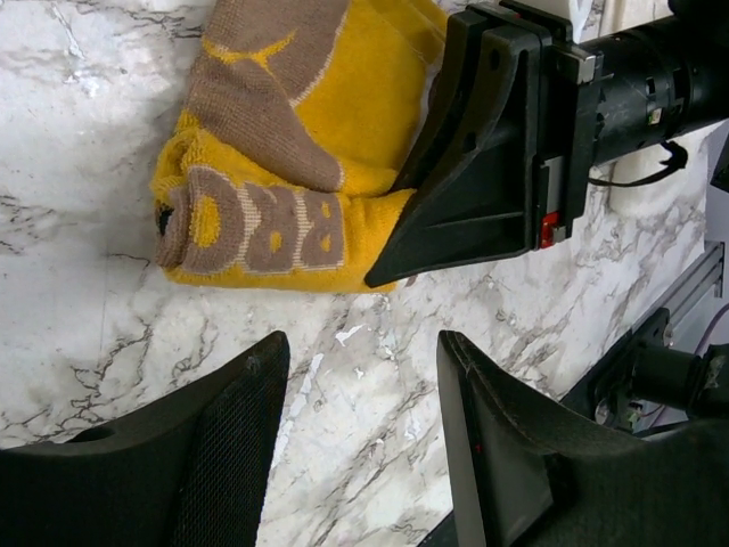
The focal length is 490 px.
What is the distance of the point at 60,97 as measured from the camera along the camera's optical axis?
171mm

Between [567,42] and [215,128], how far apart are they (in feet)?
0.447

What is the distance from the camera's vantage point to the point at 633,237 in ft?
1.660

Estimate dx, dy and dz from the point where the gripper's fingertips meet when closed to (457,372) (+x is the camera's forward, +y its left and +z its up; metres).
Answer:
(-0.039, -0.022, -0.002)

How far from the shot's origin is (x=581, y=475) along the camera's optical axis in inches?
1.74

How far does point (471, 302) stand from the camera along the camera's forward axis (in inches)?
13.29

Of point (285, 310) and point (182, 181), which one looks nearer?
point (182, 181)

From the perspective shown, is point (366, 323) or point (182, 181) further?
point (366, 323)

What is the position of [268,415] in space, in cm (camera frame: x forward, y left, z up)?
(11.9, 2.3, -3.4)

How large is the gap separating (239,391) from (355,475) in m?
0.214

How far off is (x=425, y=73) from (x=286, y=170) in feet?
0.339

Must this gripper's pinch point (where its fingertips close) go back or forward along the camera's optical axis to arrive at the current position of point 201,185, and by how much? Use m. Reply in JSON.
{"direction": "forward", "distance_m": 0.020}

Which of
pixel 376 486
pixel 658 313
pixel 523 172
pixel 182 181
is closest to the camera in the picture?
pixel 182 181

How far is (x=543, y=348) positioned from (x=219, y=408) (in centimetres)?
37.3

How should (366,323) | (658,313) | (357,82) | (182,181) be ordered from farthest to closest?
(658,313) > (366,323) > (357,82) > (182,181)

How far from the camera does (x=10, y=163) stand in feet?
0.541

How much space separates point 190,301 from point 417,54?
0.164 m

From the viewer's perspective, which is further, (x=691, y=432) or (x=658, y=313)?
(x=658, y=313)

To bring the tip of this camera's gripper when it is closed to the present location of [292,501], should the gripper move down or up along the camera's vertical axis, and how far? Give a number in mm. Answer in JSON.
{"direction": "down", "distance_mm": 101}

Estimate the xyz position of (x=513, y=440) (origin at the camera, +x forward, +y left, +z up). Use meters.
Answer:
(0.068, -0.021, -0.023)

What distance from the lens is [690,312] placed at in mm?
658

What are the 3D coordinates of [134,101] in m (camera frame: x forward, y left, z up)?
(0.186, 0.085, 0.063)

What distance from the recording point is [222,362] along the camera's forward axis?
223 millimetres

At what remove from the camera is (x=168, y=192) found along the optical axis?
174 millimetres

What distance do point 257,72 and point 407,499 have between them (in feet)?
0.886

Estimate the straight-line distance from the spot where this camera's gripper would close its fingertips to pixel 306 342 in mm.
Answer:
108

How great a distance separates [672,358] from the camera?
0.503 meters
